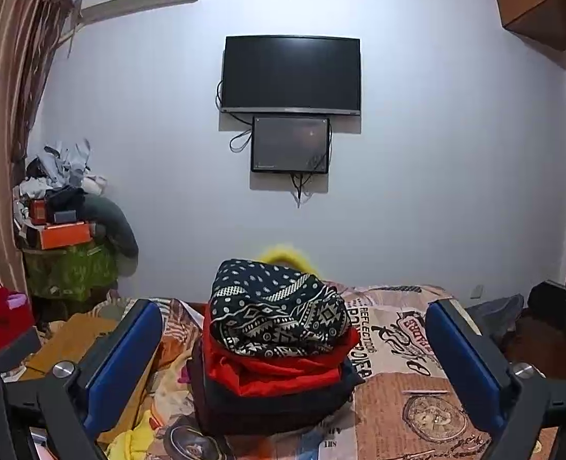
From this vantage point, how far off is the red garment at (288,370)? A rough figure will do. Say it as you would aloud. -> Forty-one centimetres.
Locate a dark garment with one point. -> (272,407)
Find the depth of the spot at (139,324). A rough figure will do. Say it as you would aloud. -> Ten centimetres.
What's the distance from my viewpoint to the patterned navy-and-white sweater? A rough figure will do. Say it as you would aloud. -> Forty-four centimetres.
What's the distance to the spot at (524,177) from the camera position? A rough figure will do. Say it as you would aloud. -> One hundred fifty-five centimetres.
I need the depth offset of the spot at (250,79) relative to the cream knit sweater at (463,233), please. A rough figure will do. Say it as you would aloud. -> Cream knit sweater not found.
